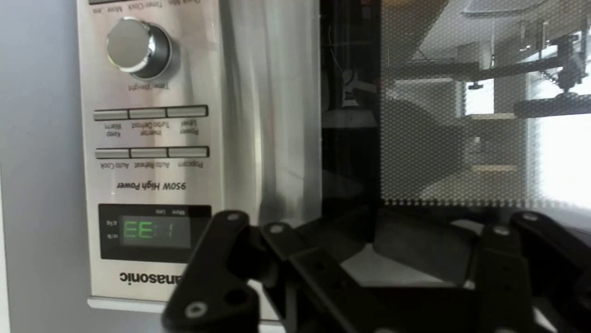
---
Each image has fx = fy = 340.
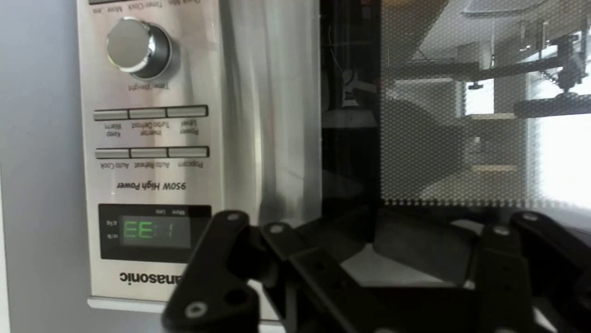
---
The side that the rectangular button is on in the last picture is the left.
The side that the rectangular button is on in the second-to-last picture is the left.
